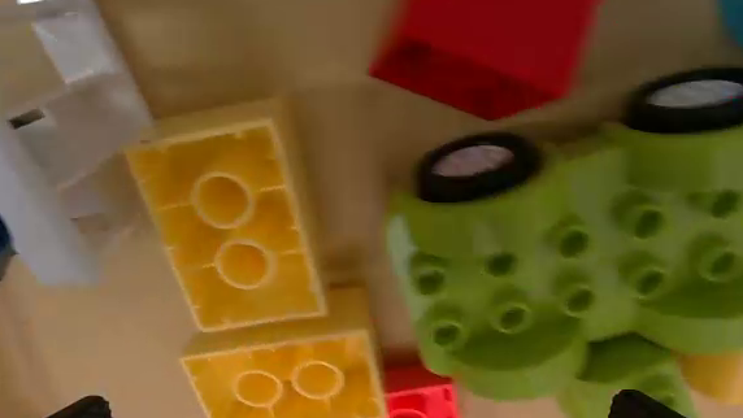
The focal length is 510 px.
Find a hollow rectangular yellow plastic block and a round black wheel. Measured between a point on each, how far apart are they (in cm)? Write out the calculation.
Hollow rectangular yellow plastic block: pixel (300, 375), depth ≈ 13.8 cm
Round black wheel: pixel (482, 165), depth ≈ 11.3 cm
Gap in the image plane ≈ 6.9 cm
Depth gap = 13.8 − 11.3 = 2.5 cm
Straight-line distance = √(gap in the image plane² + depth gap²) = √(6.9² + 2.5²) = 7.3 cm
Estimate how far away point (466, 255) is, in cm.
11.1
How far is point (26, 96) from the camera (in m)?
0.120
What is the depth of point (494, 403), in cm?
17.1
